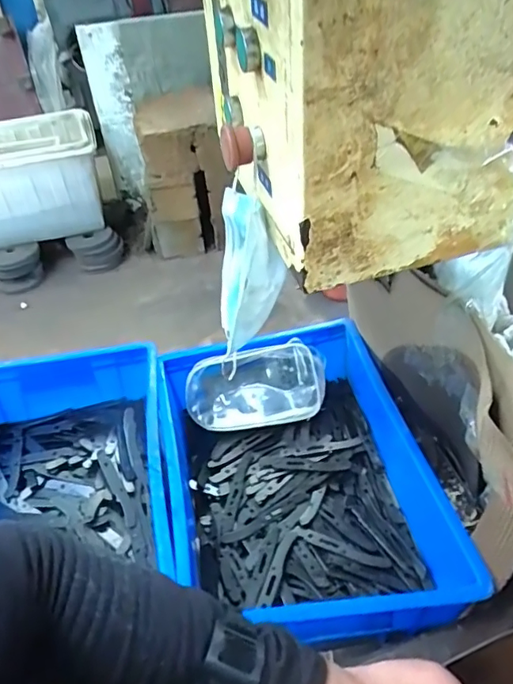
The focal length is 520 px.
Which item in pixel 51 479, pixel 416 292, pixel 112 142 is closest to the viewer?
pixel 416 292

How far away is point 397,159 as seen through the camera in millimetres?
364

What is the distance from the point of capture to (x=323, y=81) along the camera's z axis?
311mm

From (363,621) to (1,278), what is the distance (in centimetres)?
197.2

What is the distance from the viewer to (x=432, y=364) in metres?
0.599

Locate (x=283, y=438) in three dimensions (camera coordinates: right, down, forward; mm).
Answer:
(38, 139, 759)

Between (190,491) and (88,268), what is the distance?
1.639m

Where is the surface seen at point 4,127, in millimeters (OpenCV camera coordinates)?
(-968, -822, 2010)

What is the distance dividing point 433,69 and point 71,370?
0.628 metres

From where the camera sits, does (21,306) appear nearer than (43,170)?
No

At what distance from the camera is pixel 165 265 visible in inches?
84.04

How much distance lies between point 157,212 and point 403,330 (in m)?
1.730

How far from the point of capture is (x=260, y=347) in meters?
0.773

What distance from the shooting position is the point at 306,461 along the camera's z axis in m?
0.718

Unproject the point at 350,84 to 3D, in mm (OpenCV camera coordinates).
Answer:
(57, -157, 319)

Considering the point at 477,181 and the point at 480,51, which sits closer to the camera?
the point at 480,51

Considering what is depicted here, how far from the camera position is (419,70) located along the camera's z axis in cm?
32.5

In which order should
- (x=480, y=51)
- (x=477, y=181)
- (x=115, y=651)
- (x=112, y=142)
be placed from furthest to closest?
(x=112, y=142)
(x=477, y=181)
(x=480, y=51)
(x=115, y=651)

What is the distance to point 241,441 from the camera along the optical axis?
74.6cm

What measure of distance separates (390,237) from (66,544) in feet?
1.025

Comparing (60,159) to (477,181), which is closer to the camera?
(477,181)

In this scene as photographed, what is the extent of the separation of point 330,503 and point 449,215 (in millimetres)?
418

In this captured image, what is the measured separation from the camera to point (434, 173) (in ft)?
1.245
